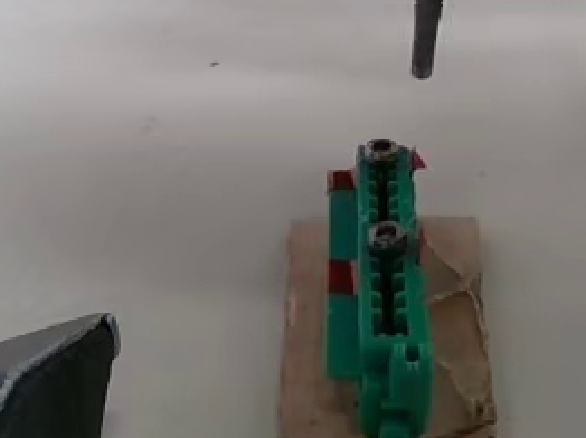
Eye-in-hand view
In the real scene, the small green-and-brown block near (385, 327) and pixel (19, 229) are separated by 0.075m, point to point.
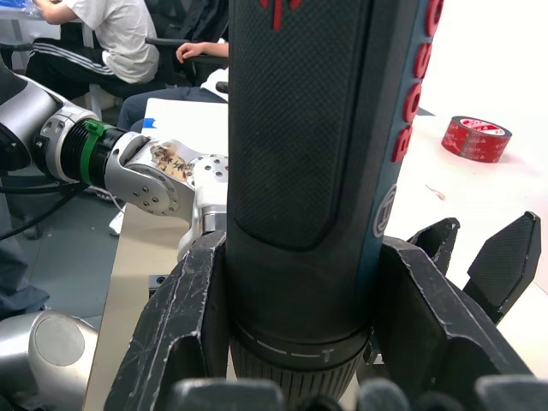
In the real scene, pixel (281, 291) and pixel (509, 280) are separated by 0.151m, point to point.
